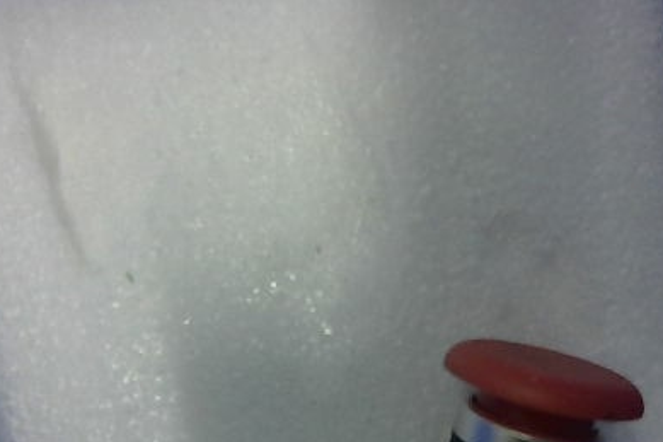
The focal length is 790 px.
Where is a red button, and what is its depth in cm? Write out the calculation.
Location: (549, 395)
Edges: (445, 366), (635, 419)
Apparent size = sqrt((635 - 445)^2 + (419 - 366)^2) = 197 px
True size: about 3.7 cm
Depth = focal length * true size / apparent size = 790 * 3.7 / 197 = 14.8 cm
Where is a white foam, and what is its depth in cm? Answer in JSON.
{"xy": [205, 176], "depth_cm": 17.5}
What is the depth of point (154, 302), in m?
0.179
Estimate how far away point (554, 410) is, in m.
0.143
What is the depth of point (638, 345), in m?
0.185
